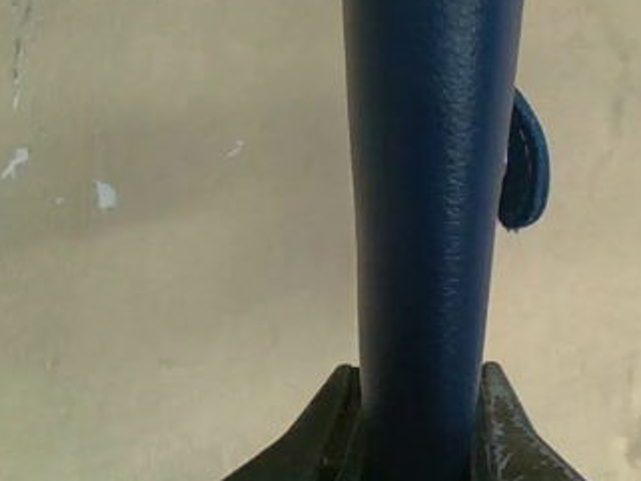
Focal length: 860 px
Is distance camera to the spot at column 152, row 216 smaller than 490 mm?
yes
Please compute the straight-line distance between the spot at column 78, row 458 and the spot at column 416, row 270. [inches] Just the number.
6.5
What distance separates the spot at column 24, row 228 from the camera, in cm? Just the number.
22.1
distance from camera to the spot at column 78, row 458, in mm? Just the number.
227
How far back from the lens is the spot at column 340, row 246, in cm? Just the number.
25.8
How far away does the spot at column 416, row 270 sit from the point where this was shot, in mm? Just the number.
86
